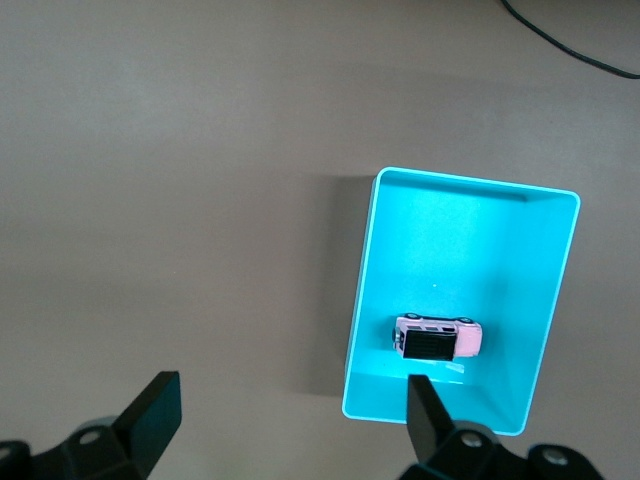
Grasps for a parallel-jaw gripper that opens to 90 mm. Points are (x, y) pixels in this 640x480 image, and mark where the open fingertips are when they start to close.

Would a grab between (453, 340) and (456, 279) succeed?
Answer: No

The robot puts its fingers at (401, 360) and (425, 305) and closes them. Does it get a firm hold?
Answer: Yes

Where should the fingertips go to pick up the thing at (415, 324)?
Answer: [[425, 364], [441, 305]]

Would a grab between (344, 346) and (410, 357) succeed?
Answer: No

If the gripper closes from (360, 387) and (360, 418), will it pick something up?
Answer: Yes

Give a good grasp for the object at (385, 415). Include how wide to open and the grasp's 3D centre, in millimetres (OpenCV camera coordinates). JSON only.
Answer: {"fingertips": [[337, 390], [403, 401]], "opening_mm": 89, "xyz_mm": [64, 204, 509]}

